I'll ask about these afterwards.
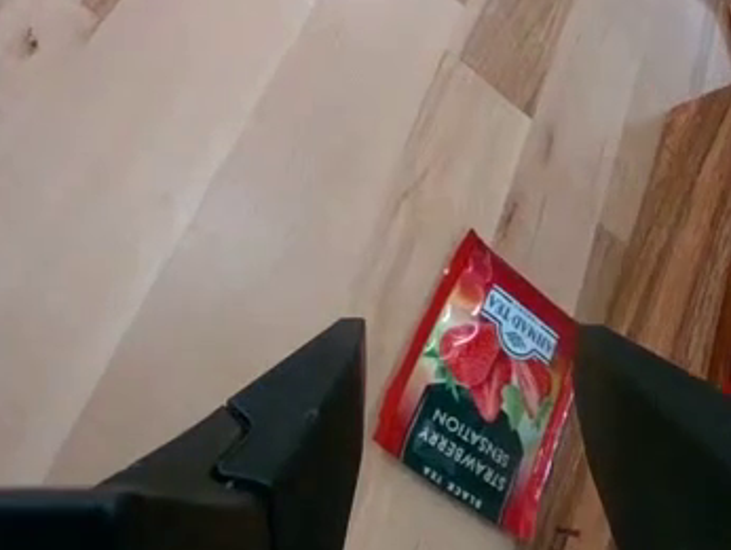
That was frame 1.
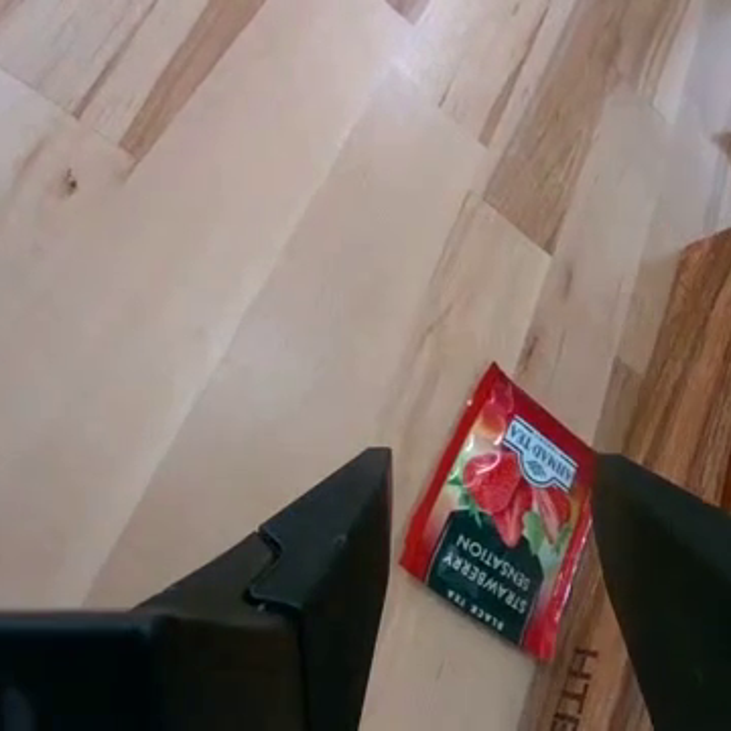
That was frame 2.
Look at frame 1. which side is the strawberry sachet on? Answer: Right.
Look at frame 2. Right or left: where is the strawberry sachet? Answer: Right.
